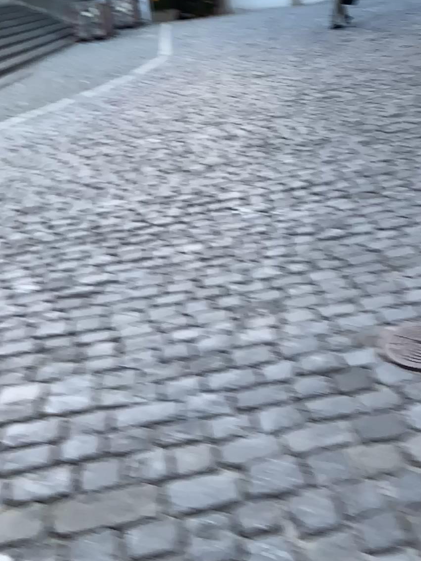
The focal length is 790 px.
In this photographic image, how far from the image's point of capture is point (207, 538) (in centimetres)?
191

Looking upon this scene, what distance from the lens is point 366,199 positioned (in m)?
4.11

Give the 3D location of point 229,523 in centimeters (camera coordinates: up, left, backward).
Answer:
(-57, -5, -195)

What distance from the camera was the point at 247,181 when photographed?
187 inches

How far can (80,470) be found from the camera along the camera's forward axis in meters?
2.21

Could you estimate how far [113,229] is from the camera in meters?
4.22

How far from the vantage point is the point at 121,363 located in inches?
110

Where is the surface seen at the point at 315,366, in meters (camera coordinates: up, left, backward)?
(-0.28, -0.34, -2.58)

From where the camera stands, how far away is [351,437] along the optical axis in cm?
220

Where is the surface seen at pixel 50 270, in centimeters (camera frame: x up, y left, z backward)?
(5, 75, -376)

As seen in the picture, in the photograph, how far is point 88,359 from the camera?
2840 mm

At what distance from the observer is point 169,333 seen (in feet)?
9.71
